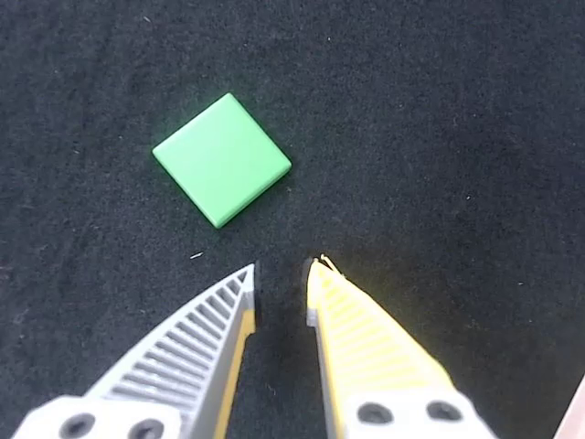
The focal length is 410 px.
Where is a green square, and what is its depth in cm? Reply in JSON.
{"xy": [223, 157], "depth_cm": 14.0}
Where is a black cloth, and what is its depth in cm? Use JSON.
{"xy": [476, 136], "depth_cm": 15.8}
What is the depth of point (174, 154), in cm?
13.9
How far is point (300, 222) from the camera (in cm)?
14.8
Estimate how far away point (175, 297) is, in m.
0.14
